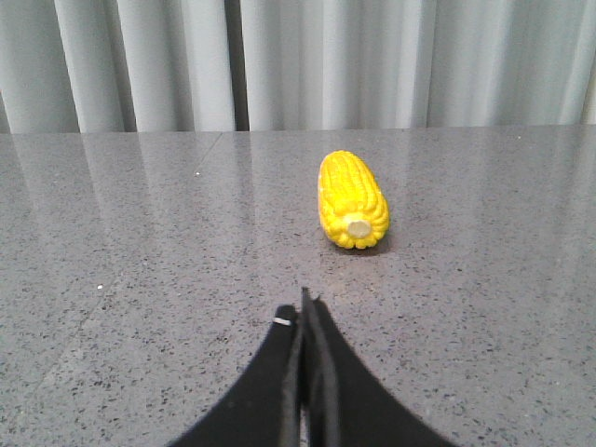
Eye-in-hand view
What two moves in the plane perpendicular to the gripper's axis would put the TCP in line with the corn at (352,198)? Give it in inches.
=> right: 1.4 in, down: 1.4 in
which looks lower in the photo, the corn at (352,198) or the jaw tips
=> the jaw tips
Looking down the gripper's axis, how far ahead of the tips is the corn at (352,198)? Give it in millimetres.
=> 214 mm
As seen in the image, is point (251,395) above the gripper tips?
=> no
